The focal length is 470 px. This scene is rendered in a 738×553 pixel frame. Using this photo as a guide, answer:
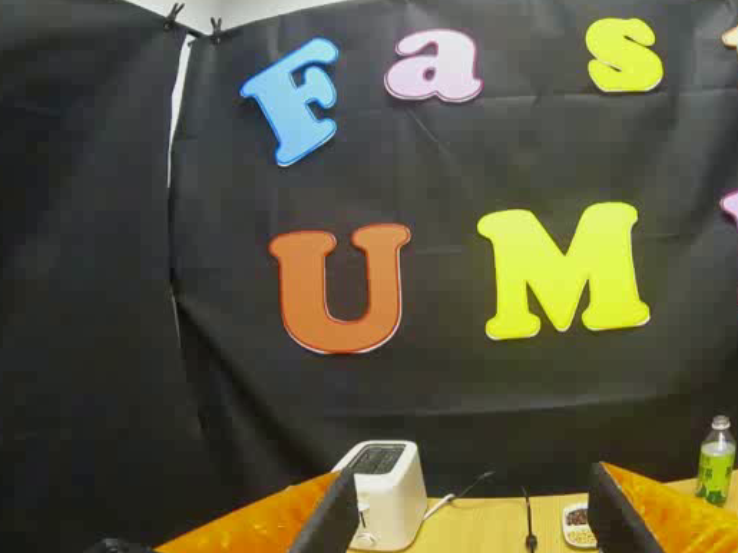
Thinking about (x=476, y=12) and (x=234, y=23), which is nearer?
(x=476, y=12)

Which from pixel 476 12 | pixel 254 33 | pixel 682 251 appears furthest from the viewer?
pixel 254 33

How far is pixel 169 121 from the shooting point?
110.9 centimetres

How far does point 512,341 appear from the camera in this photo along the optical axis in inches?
34.51

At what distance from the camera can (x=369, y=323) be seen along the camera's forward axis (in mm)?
958

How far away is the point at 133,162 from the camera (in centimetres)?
101.0

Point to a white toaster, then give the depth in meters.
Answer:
[384, 492], 0.608 meters

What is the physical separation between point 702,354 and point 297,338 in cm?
86.1

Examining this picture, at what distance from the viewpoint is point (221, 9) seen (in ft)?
4.50

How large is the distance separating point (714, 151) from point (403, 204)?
70.4cm

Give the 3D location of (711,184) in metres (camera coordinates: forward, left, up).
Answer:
(0.749, -0.709, 0.230)

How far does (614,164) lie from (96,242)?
3.803ft

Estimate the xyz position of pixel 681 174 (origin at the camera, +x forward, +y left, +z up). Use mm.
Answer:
(779, -646, 254)

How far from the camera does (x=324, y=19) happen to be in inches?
42.74

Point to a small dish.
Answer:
(581, 527)

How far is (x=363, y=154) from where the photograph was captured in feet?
3.28

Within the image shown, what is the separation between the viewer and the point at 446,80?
0.97 metres

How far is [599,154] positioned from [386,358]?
2.224ft

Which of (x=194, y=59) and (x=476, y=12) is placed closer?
(x=476, y=12)
